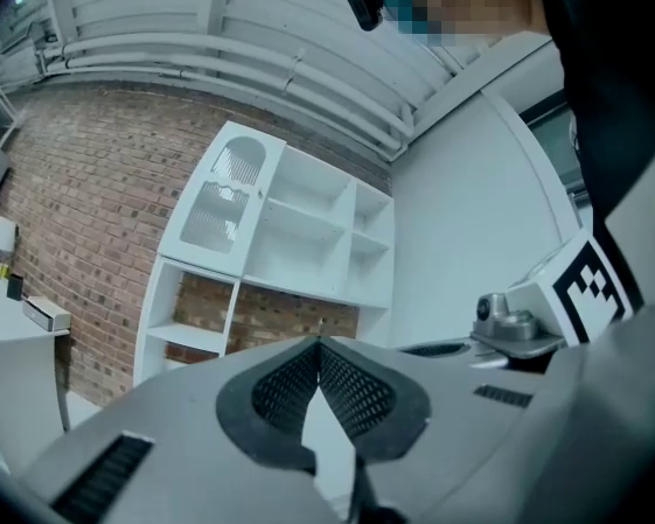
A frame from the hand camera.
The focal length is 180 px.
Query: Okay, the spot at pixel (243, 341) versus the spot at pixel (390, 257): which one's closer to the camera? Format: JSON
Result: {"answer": "spot at pixel (243, 341)"}
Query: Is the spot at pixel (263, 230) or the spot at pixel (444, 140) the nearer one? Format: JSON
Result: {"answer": "spot at pixel (263, 230)"}
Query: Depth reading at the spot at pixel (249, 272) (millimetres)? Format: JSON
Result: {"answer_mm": 803}
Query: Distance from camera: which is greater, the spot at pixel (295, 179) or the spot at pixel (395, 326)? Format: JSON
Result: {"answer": "spot at pixel (395, 326)"}
